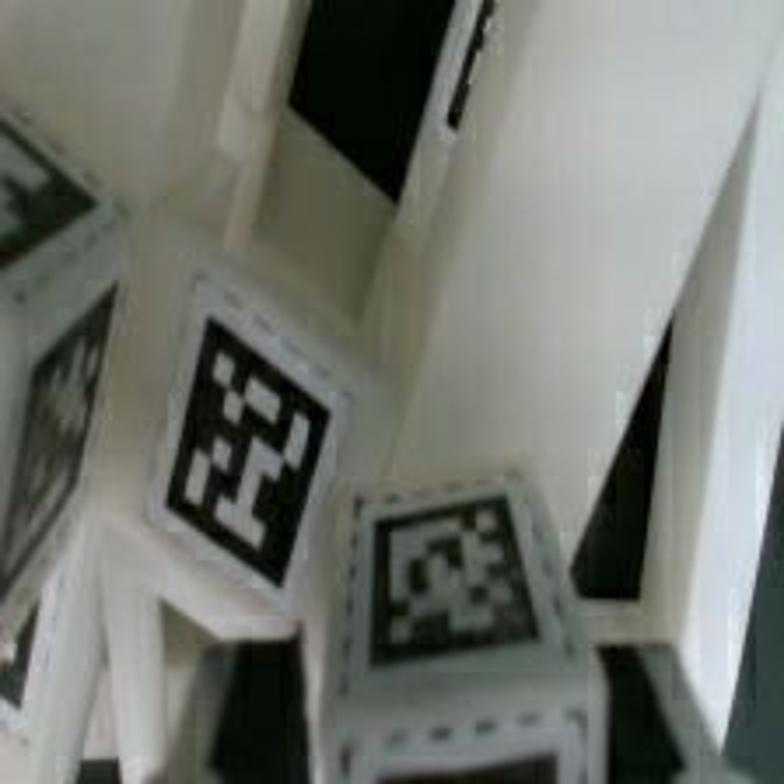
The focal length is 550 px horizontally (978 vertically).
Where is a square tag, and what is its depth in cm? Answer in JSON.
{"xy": [253, 435], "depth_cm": 8.5}
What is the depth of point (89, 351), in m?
0.073
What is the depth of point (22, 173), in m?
0.071
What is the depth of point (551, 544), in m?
0.069
